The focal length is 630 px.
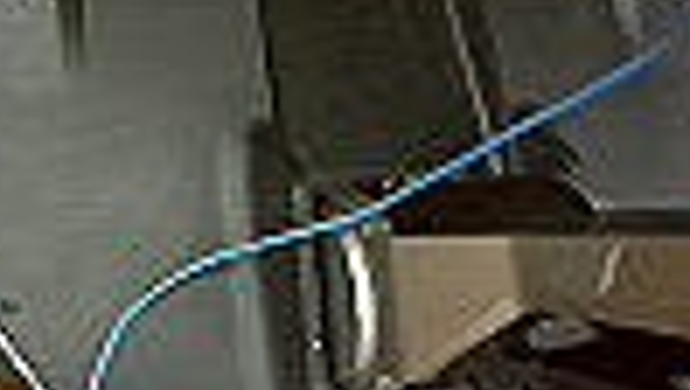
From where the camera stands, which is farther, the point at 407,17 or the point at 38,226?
the point at 407,17

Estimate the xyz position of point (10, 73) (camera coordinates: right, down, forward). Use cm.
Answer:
(-21.6, -7.9, 38.1)

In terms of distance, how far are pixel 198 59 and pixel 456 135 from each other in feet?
0.709

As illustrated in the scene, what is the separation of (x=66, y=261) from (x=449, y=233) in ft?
0.748

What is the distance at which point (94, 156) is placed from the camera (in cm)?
39.0

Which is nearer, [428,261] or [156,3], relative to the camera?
[428,261]

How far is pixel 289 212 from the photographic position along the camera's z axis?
38.9cm

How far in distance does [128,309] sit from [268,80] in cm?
18.3

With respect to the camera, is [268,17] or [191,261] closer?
[191,261]

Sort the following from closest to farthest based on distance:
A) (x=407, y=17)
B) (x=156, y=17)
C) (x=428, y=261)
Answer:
(x=428, y=261) → (x=156, y=17) → (x=407, y=17)

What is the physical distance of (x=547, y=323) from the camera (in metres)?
0.283

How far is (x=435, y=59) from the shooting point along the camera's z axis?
1.746 ft

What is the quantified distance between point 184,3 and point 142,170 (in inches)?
4.90

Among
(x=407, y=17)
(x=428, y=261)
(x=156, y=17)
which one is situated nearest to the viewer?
(x=428, y=261)

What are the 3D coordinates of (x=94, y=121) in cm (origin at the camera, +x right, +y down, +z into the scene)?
(-16.4, -4.8, 39.4)

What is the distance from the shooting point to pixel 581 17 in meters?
0.561

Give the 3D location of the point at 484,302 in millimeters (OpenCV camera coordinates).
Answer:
(63, 50, 309)

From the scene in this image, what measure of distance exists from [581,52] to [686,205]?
154 mm

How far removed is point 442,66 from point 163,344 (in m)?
0.315

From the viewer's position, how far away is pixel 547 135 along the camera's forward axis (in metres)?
0.528

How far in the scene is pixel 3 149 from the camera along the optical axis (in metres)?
0.374

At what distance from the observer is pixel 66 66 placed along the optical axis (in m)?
0.394

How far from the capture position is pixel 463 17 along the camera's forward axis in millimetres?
543
